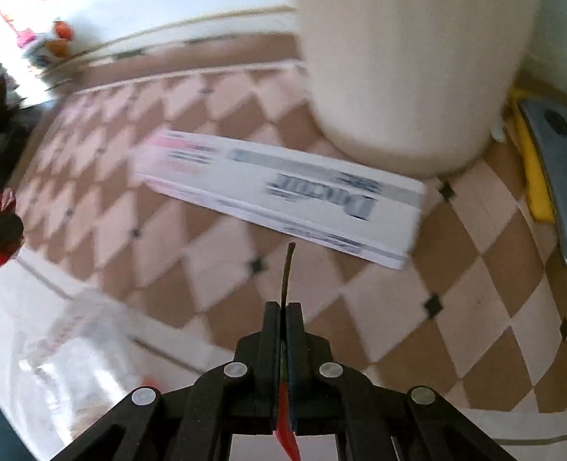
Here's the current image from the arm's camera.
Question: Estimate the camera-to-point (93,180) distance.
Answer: 277 mm

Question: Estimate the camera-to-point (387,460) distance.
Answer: 45 mm

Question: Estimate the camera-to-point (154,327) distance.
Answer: 198 mm

